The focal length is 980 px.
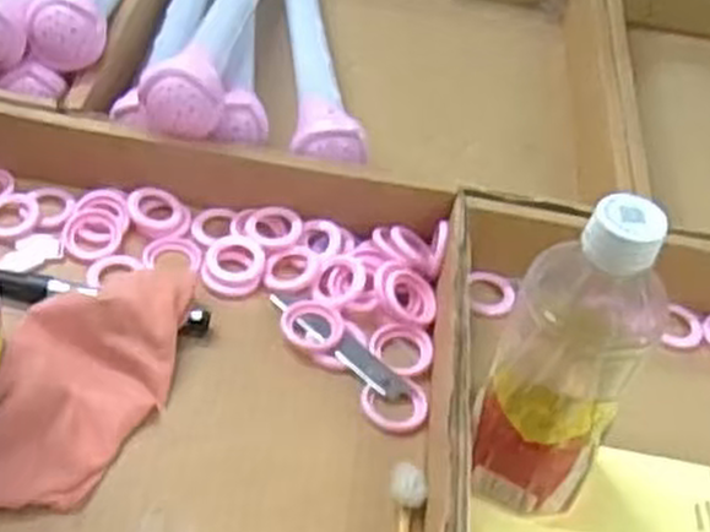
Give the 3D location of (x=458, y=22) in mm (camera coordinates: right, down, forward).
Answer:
(90, -216, 878)

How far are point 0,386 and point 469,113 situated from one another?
436 millimetres

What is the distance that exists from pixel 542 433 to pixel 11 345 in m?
0.277

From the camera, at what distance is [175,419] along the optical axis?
0.534 metres

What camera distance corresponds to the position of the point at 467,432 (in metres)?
0.498

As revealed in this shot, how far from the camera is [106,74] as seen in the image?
66.2cm

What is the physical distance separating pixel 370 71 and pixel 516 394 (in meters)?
0.391

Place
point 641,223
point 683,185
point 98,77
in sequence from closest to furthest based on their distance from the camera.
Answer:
point 641,223
point 98,77
point 683,185

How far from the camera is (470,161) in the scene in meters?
0.739

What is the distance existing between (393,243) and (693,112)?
0.326m

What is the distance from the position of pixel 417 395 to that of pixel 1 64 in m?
0.359

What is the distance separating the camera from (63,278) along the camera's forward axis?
1.931 ft

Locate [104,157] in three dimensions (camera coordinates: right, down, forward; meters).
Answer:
(-0.162, -0.070, 0.624)

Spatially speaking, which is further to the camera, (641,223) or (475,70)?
(475,70)

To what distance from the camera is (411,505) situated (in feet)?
1.663

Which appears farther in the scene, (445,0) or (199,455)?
(445,0)

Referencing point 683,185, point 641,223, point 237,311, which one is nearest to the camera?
point 641,223

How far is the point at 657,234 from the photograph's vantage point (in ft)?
1.394

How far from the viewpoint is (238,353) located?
1.874 ft

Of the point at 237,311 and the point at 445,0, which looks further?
the point at 445,0

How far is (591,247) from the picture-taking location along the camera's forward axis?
429 millimetres

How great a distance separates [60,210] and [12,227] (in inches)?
1.31

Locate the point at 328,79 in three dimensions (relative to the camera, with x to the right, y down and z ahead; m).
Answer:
(-0.020, -0.139, 0.726)
